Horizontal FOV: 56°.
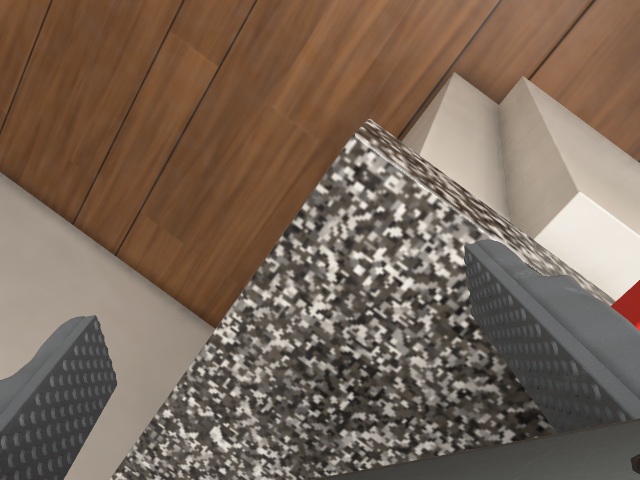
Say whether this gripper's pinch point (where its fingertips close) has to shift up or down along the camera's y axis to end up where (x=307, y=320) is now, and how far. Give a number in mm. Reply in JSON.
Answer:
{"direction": "down", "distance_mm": 28}

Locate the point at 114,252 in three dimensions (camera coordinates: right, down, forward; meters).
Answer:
(-0.513, 0.031, 1.513)

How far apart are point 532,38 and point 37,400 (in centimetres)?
114.5

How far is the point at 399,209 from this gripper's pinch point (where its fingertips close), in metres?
0.173

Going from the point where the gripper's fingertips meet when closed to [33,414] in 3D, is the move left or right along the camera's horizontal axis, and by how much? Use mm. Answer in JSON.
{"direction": "left", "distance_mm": 54}

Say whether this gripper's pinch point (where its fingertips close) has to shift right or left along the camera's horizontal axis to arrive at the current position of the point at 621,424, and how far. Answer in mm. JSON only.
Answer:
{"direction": "right", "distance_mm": 46}

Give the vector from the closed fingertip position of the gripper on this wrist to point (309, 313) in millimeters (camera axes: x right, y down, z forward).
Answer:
(3, 23, 198)

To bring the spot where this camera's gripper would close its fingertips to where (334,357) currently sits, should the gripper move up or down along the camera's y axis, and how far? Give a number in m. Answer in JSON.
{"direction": "down", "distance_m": 0.053}

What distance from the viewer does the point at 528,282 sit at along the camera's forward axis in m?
0.142

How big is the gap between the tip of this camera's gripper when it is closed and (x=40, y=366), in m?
0.069

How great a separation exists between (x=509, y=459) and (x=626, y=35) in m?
1.192

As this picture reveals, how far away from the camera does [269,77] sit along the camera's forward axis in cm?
125.5

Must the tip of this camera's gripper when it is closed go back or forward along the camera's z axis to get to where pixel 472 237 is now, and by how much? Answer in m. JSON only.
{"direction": "forward", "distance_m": 0.154}

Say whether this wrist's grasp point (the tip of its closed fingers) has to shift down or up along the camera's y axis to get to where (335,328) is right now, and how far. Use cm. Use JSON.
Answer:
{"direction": "down", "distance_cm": 3.3}

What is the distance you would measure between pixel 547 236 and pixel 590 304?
34.2 centimetres

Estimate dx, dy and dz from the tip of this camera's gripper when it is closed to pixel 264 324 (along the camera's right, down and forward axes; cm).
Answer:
(-2.6, 3.2, 21.0)

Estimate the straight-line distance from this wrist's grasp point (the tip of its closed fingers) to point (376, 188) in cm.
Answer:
17.1

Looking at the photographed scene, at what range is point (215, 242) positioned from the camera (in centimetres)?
143.0

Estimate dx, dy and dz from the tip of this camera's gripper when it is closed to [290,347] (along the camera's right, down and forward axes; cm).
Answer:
(-0.9, 4.7, 21.1)

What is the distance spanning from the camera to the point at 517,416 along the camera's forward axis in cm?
37.2
